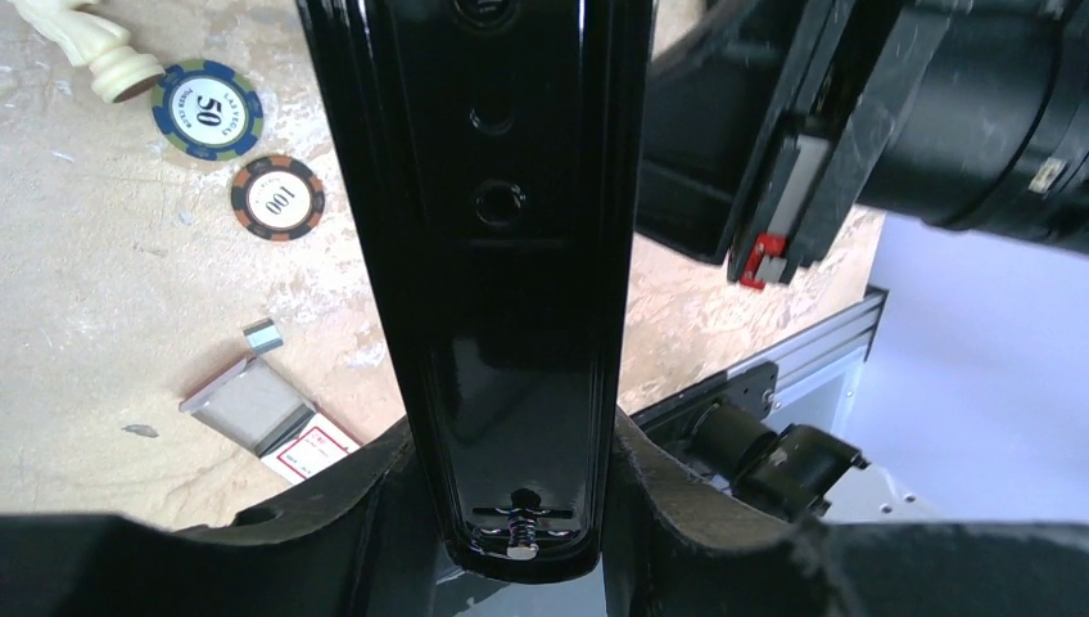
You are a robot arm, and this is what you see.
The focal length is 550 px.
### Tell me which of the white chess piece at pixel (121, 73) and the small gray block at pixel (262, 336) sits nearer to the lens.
The white chess piece

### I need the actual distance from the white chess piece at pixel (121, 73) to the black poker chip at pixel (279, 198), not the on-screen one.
Approx. 74 millimeters

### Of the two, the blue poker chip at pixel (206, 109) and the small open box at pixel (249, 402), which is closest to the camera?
The blue poker chip

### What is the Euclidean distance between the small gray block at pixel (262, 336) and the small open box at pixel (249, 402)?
Approx. 39 millimeters

